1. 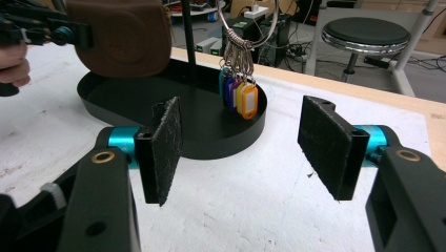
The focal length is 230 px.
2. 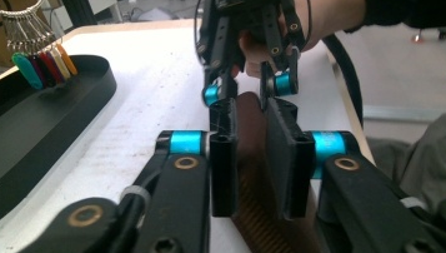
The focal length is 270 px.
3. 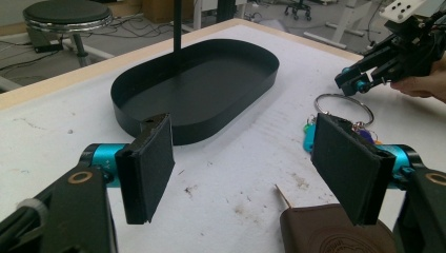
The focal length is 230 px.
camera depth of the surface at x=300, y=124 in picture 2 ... 276 mm
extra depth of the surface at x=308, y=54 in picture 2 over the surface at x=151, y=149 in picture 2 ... 126 mm
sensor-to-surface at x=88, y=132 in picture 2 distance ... 304 mm
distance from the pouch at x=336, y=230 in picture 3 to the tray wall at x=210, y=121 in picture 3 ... 157 mm
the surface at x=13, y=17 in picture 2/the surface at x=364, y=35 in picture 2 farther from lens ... the surface at x=364, y=35 in picture 2
